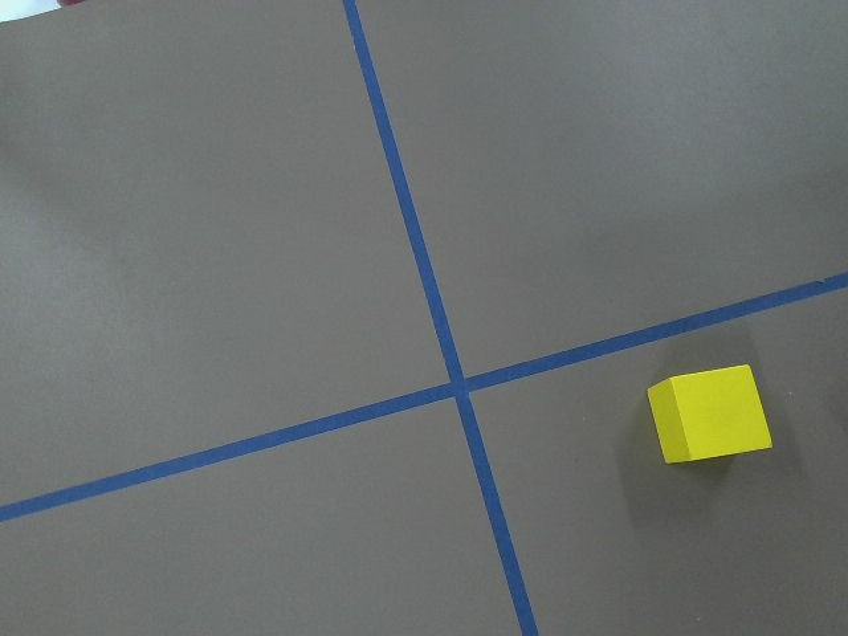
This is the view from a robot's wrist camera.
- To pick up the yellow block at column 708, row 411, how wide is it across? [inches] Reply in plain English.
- About 2.5 inches.
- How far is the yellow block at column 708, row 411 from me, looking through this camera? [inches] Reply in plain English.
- 14.6 inches or so.
